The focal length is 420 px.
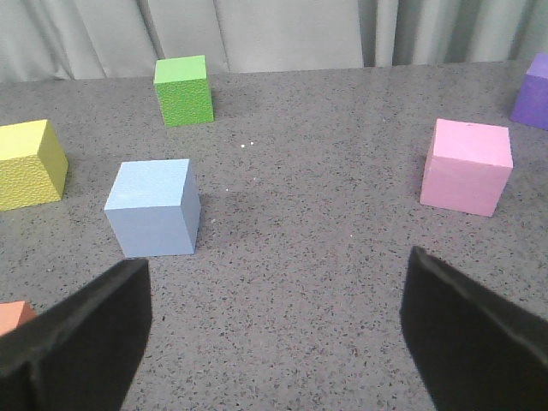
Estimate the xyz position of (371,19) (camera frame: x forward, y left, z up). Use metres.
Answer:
(0.592, -0.135, 0.234)

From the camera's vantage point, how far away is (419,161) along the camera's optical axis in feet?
1.479

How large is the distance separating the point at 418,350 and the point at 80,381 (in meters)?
0.072

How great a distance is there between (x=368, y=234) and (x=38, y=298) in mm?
284

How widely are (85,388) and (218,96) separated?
1.731 feet

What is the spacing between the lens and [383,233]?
378 millimetres

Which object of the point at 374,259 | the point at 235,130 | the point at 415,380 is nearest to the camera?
the point at 415,380

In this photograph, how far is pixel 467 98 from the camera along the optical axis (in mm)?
539

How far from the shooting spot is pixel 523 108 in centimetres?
48.1

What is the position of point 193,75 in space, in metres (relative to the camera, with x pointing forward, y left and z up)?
(0.495, 0.096, 0.130)

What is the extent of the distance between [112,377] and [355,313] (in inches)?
10.20

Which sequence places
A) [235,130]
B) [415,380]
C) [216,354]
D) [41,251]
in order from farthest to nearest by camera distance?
[235,130], [41,251], [216,354], [415,380]

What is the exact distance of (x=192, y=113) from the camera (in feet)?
1.701

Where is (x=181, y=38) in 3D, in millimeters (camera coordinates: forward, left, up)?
(588, 131, 206)

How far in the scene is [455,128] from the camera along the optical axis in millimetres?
391

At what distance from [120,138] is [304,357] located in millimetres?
351

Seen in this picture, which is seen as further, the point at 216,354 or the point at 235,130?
the point at 235,130

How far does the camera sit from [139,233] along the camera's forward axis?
0.351 m

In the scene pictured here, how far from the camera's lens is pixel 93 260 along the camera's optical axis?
0.373 m

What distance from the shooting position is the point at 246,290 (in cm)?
34.1

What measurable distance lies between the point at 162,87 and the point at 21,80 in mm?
297

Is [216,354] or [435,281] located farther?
[216,354]

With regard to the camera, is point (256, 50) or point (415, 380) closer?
point (415, 380)
